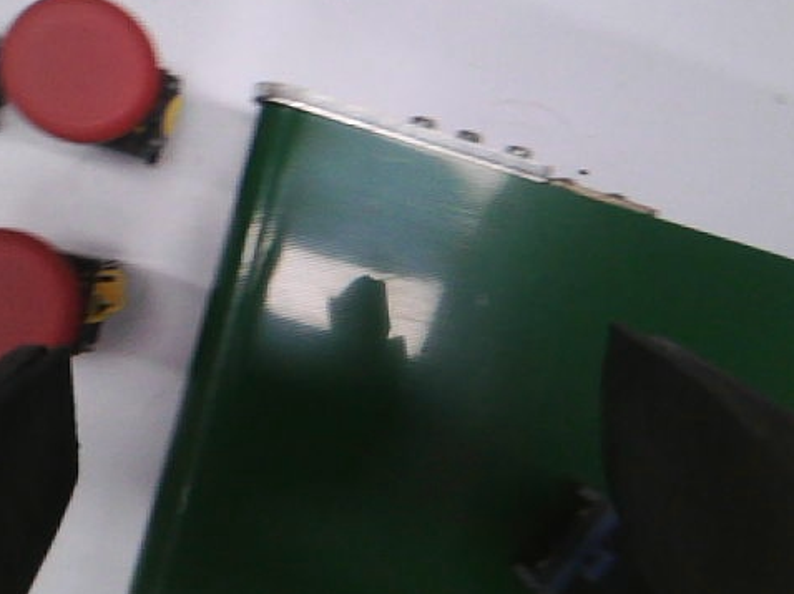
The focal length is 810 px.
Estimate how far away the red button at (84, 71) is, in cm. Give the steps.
True size ≈ 3.8 cm
Opposite edges: (24, 12), (137, 124)
Size in pixels = √((137 - 24)² + (124 - 12)²) = 159 px
Distance from the camera = focal length × true size / size in pixels = 810 × 3.8 / 159 = 19.4 cm
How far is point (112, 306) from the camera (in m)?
0.236
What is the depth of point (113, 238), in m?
0.270
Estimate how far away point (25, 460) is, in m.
0.094
